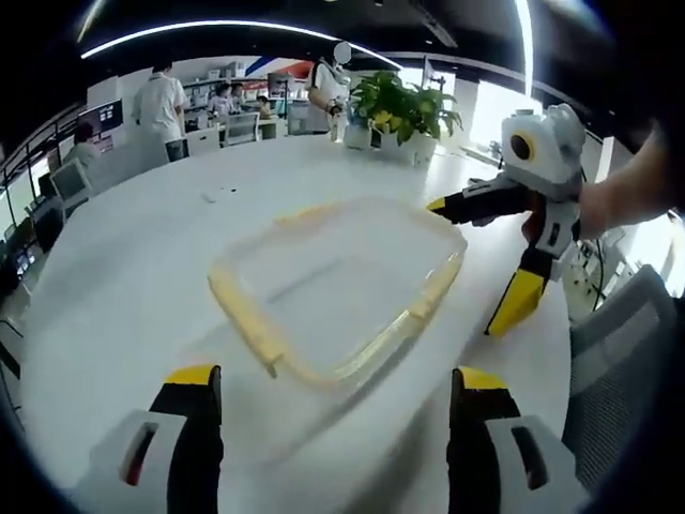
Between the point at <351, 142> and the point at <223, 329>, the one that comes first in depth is the point at <223, 329>.
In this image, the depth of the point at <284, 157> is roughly 611 mm.
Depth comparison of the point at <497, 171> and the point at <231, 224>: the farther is the point at <497, 171>.
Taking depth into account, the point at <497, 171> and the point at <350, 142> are 1004 mm apart.
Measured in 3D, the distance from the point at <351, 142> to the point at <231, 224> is 695 mm.
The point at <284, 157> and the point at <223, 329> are 585 mm apart.
